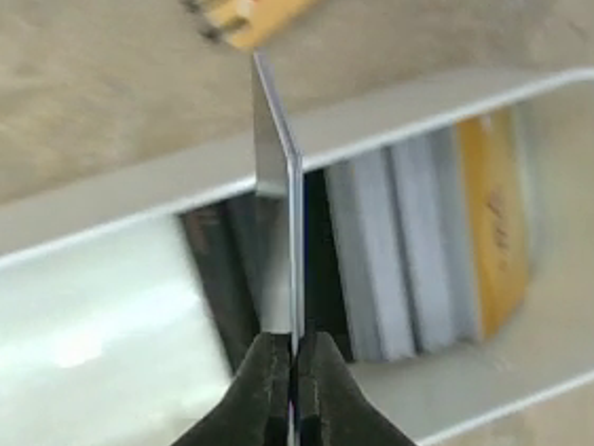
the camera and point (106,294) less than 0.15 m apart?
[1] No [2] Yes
1

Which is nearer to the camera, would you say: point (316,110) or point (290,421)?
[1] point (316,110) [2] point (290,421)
2

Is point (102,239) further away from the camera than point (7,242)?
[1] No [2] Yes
2

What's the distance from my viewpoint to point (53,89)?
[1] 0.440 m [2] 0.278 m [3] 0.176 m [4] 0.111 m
2

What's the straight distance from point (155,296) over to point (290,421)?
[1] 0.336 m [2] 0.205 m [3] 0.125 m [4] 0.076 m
2

